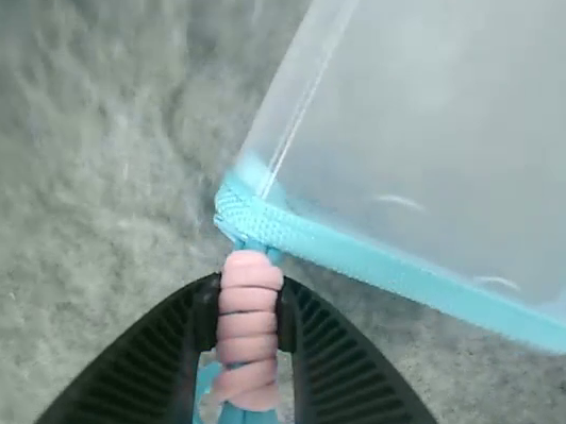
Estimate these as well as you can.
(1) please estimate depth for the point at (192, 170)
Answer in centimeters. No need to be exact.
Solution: 15 cm
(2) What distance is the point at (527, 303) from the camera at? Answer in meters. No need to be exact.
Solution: 0.17 m
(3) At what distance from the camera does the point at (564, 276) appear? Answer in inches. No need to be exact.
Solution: 7 in
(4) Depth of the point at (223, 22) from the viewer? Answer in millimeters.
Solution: 134 mm
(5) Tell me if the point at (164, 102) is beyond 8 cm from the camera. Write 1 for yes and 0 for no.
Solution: 1
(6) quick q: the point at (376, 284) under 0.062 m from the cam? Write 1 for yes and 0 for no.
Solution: 0
